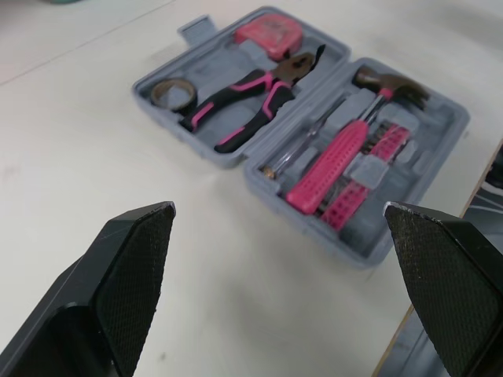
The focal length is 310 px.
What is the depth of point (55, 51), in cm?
31.8
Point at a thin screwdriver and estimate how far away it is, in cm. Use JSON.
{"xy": [303, 145], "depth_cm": 26.0}
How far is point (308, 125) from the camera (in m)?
0.268
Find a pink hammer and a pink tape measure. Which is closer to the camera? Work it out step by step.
Pink hammer: pixel (354, 148), depth: about 25.6 cm
Pink tape measure: pixel (268, 27), depth: about 32.6 cm
Depths: 25.6 < 32.6
Closer to the camera: pink hammer
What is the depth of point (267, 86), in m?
0.290
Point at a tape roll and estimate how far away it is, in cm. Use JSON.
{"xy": [174, 95], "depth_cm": 28.3}
